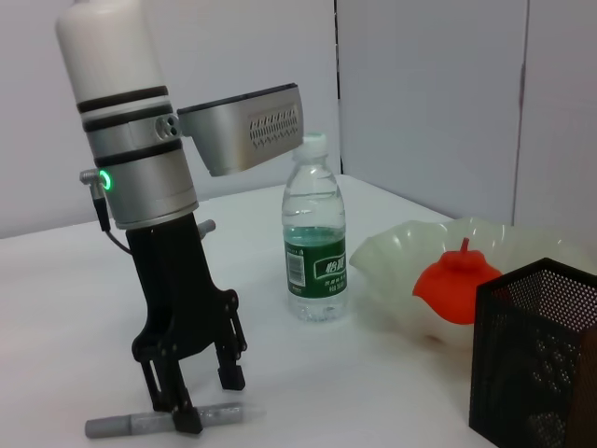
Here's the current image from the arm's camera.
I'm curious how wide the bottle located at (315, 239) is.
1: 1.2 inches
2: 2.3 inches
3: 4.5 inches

2

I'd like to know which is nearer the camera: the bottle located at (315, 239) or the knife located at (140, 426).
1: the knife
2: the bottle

1

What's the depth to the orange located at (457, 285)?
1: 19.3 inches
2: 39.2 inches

1

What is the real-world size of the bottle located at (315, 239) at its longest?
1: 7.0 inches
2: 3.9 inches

1

